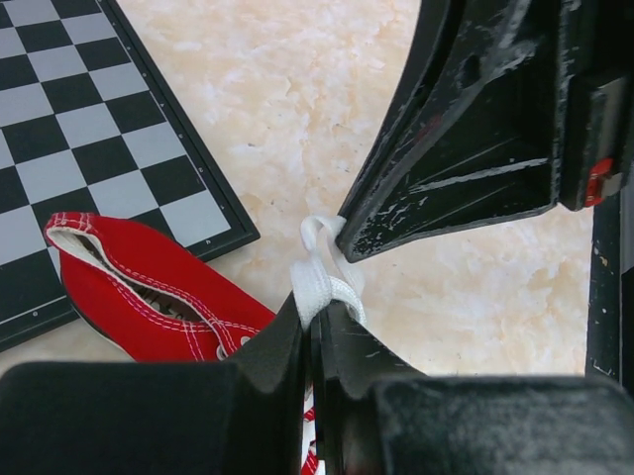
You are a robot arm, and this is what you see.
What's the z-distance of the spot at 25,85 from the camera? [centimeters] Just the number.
32.1

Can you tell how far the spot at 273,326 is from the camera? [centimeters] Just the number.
10.4

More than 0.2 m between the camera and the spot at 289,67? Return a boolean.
true

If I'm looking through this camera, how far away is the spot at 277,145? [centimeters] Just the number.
36.4

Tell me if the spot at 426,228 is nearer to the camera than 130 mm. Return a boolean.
false

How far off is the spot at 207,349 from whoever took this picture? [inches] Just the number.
7.7

